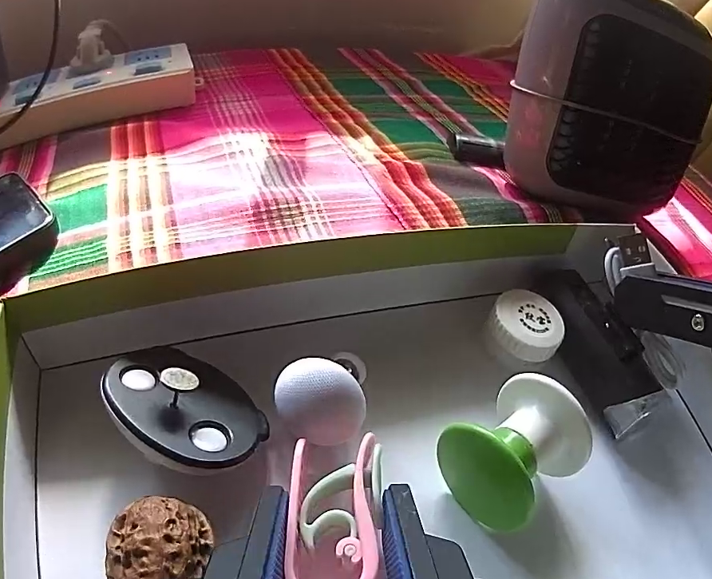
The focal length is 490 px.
If you stretched a string from the plaid cloth at pixel 255,152 straight to the white ball at pixel 320,392, how long would it be?
a: 39.0cm
b: 16.8cm
c: 25.6cm
d: 11.0cm
Answer: b
closer to camera: the walnut at pixel 159,552 or the white ball at pixel 320,392?
a: the walnut
b: the white ball
Answer: a
Work out how far the green-and-white spool at pixel 510,464 is from the camera's viewpoint.
a: 7.0cm
b: 10.6cm
c: 4.7cm
Answer: b
